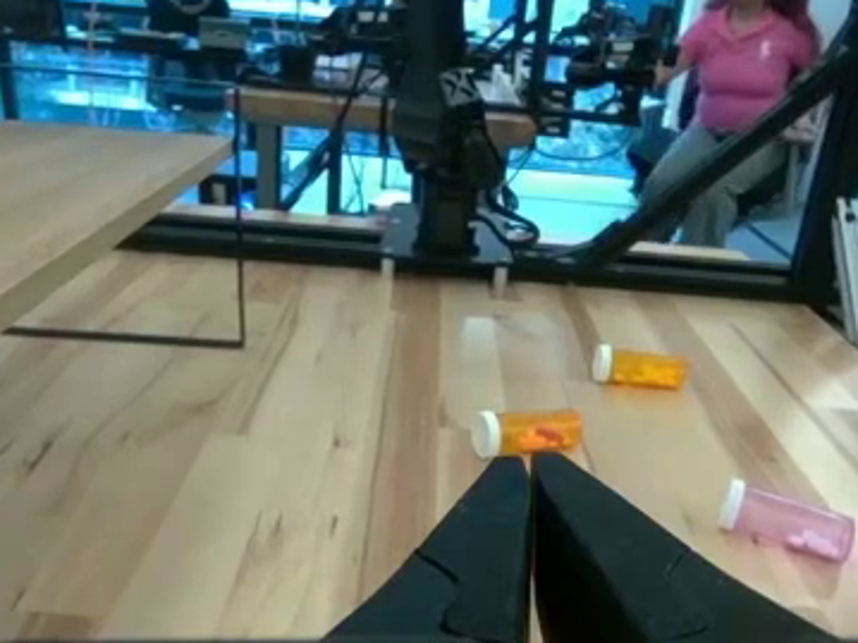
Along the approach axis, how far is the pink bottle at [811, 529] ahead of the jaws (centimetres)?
24.7 cm
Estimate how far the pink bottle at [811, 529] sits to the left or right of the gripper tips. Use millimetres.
right: 173 mm
